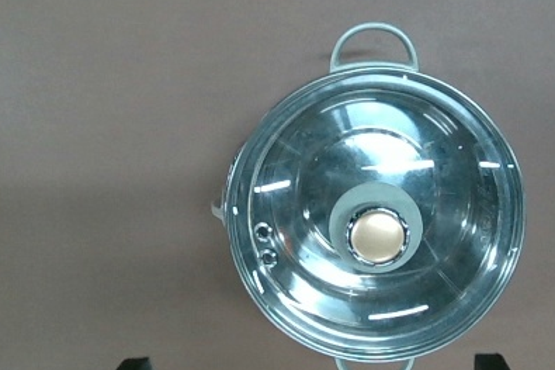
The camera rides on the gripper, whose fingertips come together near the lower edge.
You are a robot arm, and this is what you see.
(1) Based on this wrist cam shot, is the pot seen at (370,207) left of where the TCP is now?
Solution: Nope
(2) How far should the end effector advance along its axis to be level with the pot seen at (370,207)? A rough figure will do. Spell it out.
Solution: Nine inches
